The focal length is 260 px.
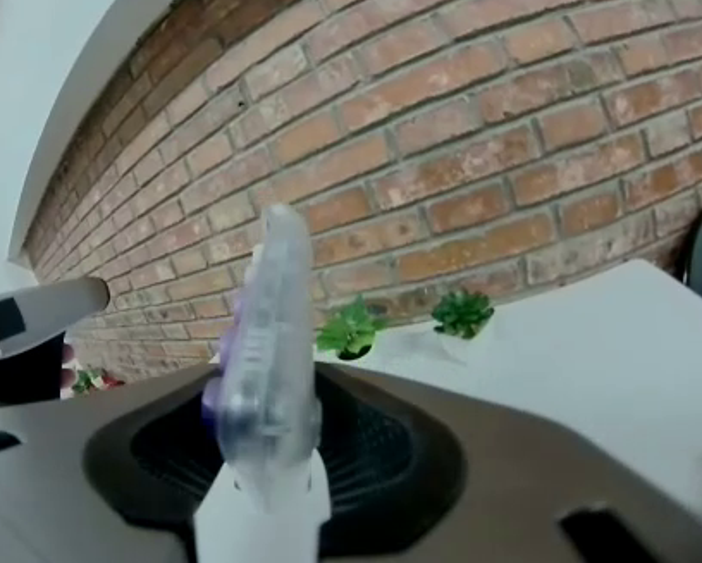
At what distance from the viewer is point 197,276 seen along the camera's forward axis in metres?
0.49

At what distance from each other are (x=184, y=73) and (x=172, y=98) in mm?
56

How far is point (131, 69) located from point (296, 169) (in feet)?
1.51

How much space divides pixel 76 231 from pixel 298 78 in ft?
3.02

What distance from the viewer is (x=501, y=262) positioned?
364mm

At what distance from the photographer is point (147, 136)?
371mm

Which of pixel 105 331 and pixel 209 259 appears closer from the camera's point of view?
pixel 209 259

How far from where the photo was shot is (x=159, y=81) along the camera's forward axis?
1.030ft

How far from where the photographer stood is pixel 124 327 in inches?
27.15

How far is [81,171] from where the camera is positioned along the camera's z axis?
0.45 m

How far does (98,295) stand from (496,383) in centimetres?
36.0

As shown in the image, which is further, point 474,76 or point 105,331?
point 105,331

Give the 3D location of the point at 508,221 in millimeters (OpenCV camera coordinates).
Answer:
(214, -73, 338)

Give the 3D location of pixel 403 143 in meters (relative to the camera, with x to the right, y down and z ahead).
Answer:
(0.076, -0.176, 0.319)

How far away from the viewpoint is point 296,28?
0.26m

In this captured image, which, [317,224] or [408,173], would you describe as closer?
[408,173]

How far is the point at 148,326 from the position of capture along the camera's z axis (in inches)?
24.85
